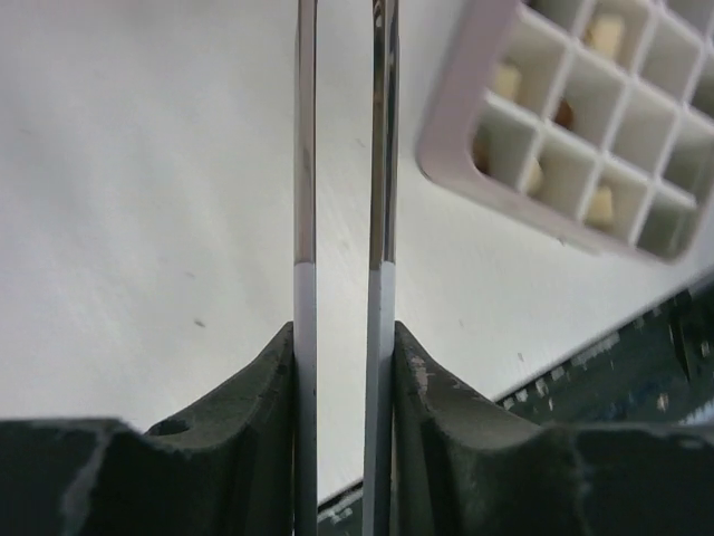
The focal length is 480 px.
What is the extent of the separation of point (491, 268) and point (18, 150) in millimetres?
278

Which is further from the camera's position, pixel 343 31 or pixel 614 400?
pixel 614 400

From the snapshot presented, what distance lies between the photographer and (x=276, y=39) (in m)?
0.257

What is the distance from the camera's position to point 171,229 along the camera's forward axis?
0.837 ft

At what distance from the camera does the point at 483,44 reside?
0.842 feet

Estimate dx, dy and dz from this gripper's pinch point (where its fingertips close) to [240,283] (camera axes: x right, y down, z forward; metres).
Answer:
(-0.062, -0.011, 0.124)

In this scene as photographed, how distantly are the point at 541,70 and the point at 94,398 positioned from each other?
0.304m

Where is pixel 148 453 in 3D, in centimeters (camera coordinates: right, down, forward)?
(-1.7, 1.5, 3.8)

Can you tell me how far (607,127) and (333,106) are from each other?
0.522 feet

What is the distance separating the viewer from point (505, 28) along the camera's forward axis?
0.242 metres

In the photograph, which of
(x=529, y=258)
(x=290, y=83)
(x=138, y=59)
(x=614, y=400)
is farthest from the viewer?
(x=614, y=400)

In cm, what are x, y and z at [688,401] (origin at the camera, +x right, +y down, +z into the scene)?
(28.5, 11.5, 41.4)

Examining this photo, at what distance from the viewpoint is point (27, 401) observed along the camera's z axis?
245mm

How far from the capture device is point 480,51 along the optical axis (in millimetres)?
257

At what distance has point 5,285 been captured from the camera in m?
0.233

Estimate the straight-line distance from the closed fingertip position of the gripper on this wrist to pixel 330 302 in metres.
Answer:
0.144

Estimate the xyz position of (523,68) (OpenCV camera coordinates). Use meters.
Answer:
(0.095, -0.114, 0.277)

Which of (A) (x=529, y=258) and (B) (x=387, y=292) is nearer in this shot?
(B) (x=387, y=292)

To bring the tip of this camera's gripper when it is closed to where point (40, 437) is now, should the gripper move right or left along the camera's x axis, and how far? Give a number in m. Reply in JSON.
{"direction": "left", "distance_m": 0.019}

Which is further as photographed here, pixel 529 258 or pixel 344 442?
pixel 529 258

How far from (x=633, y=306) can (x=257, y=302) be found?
0.292 m

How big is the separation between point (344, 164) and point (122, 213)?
0.123 meters

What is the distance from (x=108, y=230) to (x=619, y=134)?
1.020ft

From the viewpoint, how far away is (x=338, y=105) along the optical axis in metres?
0.274

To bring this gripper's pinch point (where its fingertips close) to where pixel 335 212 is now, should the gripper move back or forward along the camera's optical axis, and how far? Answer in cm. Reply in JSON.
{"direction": "forward", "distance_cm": 13.5}

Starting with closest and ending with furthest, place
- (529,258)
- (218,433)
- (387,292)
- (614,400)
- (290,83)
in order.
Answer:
(218,433)
(387,292)
(290,83)
(529,258)
(614,400)

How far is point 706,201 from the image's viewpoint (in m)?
0.308
